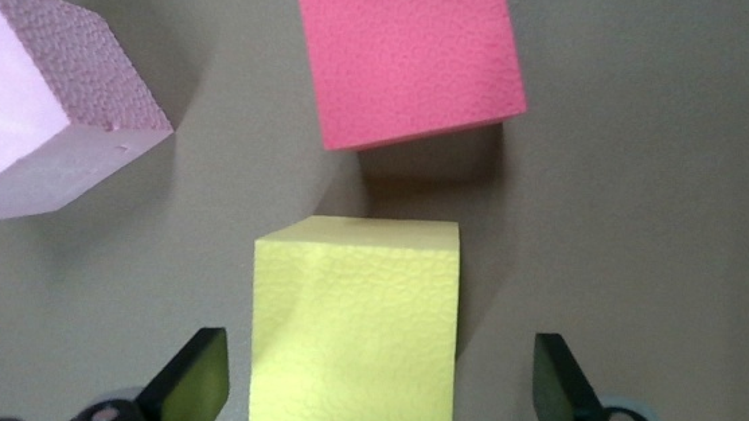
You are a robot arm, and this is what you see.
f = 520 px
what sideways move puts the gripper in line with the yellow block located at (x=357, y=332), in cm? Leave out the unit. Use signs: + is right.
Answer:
-0.6
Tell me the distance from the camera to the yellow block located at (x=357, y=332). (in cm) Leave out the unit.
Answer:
14.9
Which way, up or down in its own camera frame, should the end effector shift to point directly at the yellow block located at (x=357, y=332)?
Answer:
up
